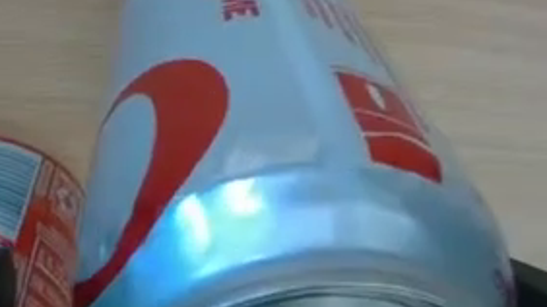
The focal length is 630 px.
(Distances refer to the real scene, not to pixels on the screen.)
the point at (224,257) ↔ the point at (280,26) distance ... 0.051 metres
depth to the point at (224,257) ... 0.074 metres
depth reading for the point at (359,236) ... 0.076 metres
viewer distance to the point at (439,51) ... 0.195 metres
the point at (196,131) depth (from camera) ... 0.089 metres
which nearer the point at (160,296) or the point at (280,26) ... the point at (160,296)
